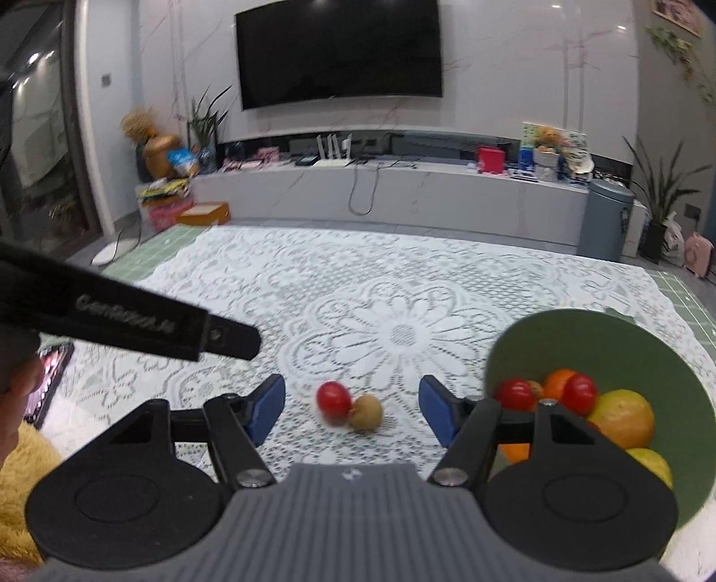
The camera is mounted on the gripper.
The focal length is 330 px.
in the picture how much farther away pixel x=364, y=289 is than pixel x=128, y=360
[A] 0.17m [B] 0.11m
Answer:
[B] 0.11m
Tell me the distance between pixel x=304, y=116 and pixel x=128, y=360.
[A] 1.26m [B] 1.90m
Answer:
[B] 1.90m
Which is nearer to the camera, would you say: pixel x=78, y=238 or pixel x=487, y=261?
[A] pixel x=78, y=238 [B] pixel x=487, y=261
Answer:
[B] pixel x=487, y=261
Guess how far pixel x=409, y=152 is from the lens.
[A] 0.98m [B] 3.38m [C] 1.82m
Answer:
[C] 1.82m
